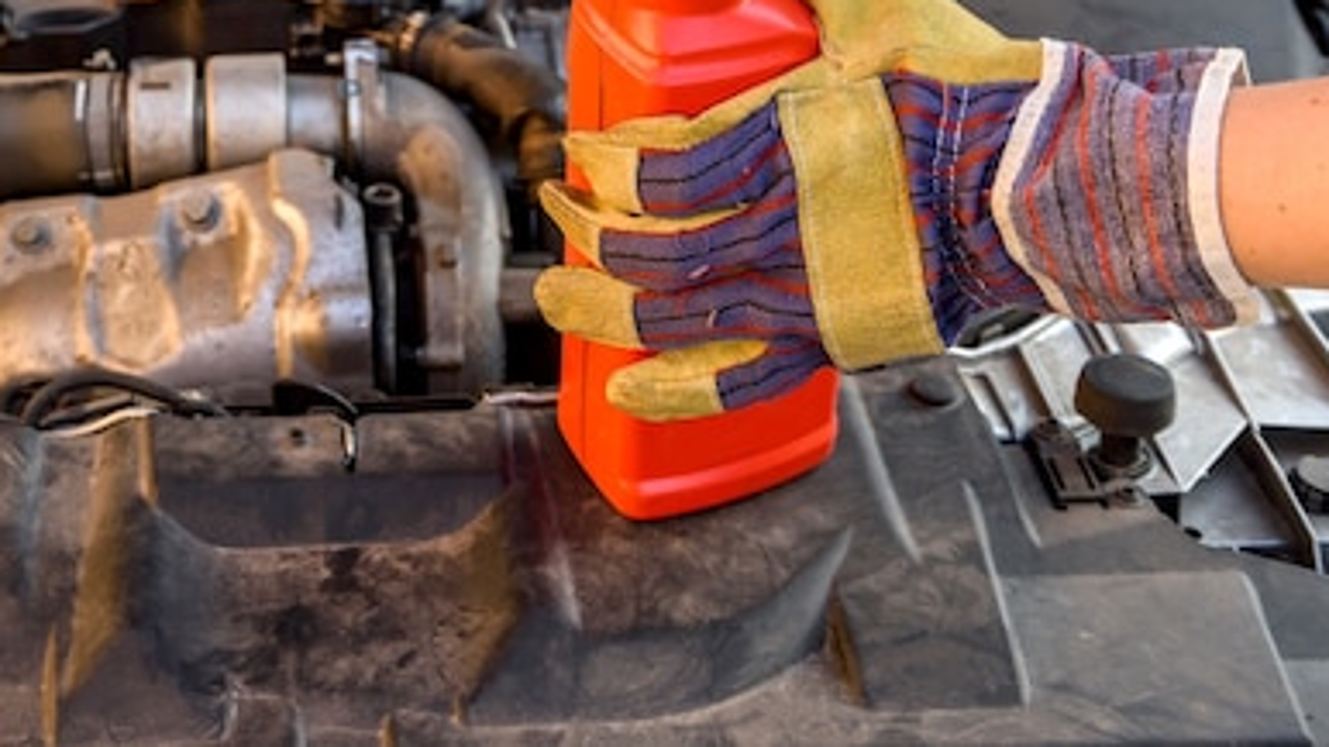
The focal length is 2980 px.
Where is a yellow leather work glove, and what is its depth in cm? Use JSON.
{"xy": [886, 191], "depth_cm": 105.1}
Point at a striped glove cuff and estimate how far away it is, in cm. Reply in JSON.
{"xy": [1124, 187], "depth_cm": 102.1}
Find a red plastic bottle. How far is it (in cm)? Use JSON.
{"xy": [683, 67], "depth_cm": 104.8}
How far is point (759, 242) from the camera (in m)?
1.057
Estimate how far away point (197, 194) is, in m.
1.300
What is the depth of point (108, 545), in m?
1.089
